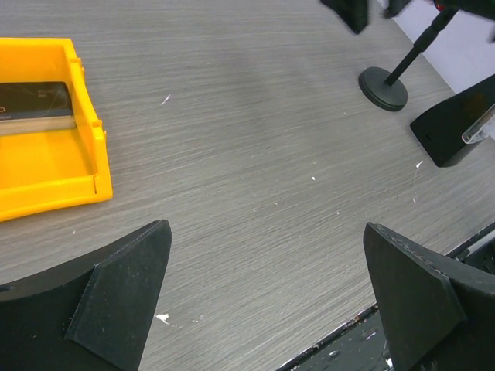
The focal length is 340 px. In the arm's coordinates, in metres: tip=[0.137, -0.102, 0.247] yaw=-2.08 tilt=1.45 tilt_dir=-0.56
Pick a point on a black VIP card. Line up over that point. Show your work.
Black VIP card: at (5, 100)
Spot straight below the gripper: (186, 324)
Gap right in the image ≈ -0.226 m
Gap up in the image ≈ 0.206 m
Image right, in the arm's axes = (cos(yaw), sin(yaw)) = (cos(-2.08), sin(-2.08)) = (-0.487, -0.873)
Image up, in the arm's axes = (-sin(yaw), cos(yaw)) = (0.873, -0.487)
Move = gap right · image right + gap up · image up = -0.226 · (-0.487, -0.873) + 0.206 · (0.873, -0.487) = (0.290, 0.097) m
Goal = tip + move = (0.137, -0.102) + (0.290, 0.097) = (0.427, -0.005) m
Length of the move = √(0.290² + 0.097²) = 0.306 m
Lined up before the move (within 0.02 m)? 0.306 ≥ 0.02, so no
